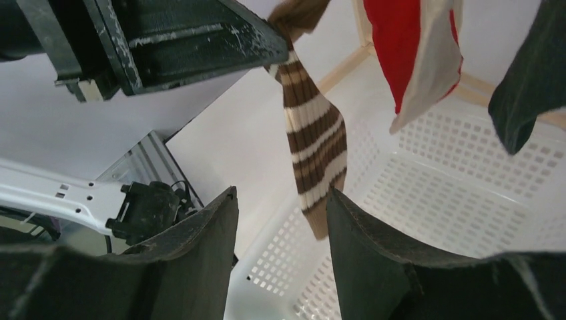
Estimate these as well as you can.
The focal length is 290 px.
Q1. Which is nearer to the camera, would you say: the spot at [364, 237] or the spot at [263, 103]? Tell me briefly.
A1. The spot at [364, 237], I think.

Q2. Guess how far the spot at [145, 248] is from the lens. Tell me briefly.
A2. 74 millimetres from the camera.

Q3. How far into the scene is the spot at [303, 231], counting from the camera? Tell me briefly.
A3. Depth: 373 millimetres.

